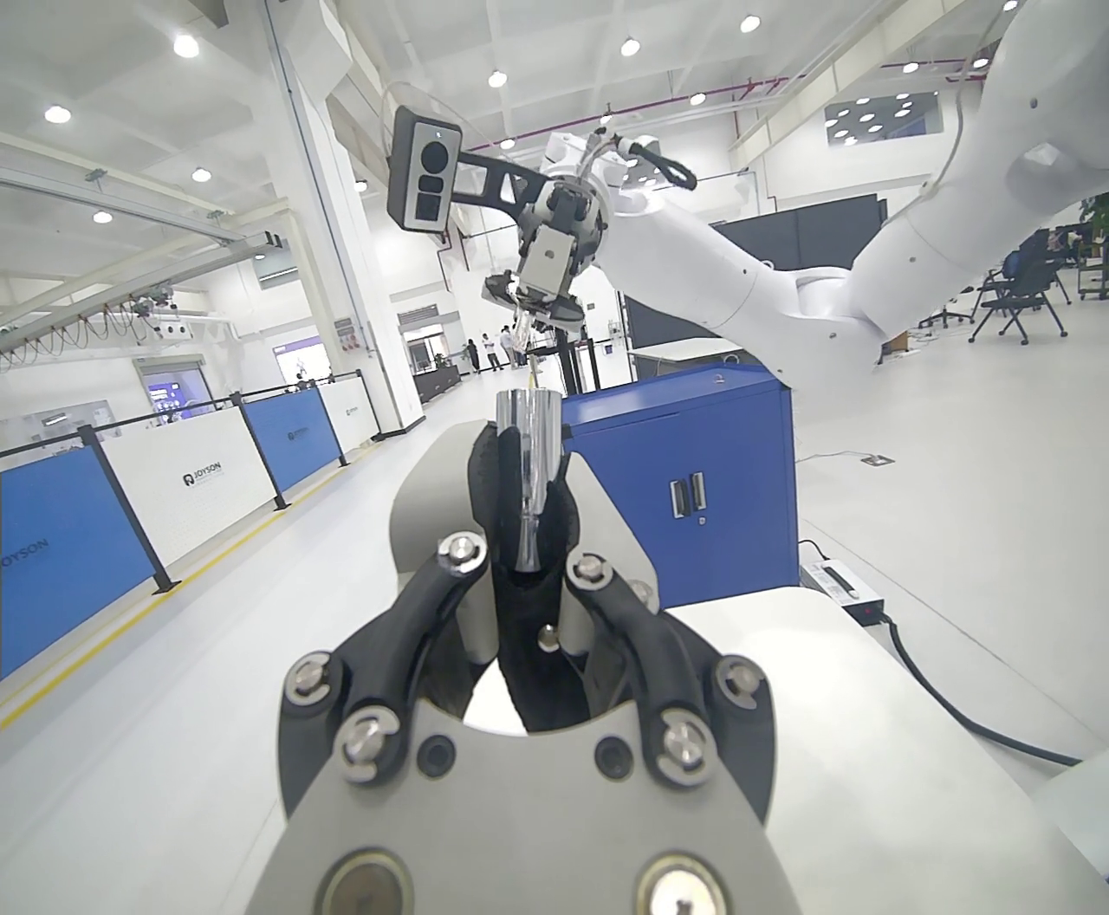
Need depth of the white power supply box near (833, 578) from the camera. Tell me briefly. About 1374 mm.
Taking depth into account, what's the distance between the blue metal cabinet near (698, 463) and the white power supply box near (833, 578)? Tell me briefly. approx 736 mm
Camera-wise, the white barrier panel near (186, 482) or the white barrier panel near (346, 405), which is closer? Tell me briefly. It looks like the white barrier panel near (186, 482) is nearer.
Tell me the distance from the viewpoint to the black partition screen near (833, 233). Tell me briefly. About 3622 mm from the camera.
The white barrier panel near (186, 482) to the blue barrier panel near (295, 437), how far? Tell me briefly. Around 1419 mm.
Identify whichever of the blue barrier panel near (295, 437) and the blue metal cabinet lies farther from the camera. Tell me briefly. The blue barrier panel is deeper.
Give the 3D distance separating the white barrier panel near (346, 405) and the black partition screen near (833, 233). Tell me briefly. I get 5713 mm.
